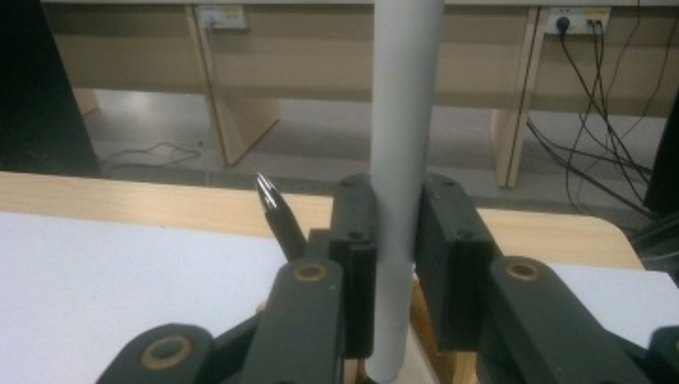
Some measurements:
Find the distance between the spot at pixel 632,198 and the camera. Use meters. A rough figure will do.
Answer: 1.52 m
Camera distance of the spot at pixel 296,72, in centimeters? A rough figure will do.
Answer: 157 cm
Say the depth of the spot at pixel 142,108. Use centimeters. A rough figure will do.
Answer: 259 cm
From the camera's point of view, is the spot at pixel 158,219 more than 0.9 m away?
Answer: No
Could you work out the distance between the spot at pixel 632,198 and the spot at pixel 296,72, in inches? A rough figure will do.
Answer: 55 in
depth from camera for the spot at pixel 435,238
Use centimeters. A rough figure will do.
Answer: 8 cm
